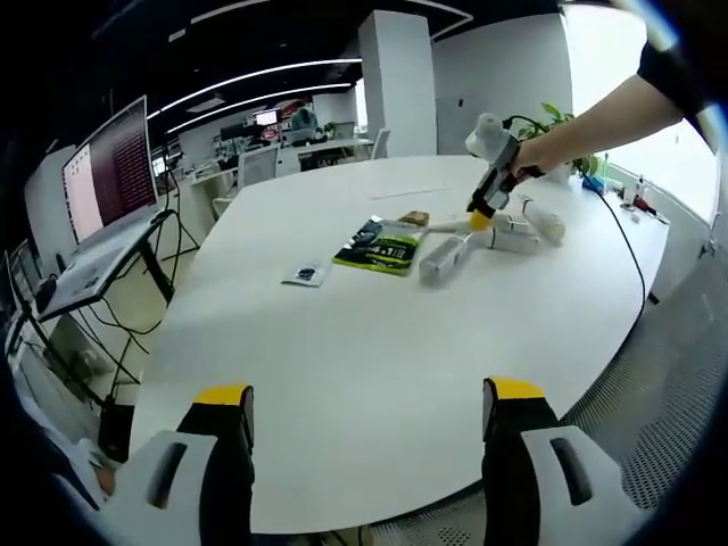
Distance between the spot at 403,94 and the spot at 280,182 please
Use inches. About 98.9 inches
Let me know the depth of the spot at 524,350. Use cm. About 19.9 centimeters
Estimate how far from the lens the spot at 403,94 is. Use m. About 2.402 meters
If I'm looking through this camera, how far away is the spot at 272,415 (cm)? About 17.2 centimeters
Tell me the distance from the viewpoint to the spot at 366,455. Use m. About 0.143 meters
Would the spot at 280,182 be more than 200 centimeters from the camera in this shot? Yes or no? No
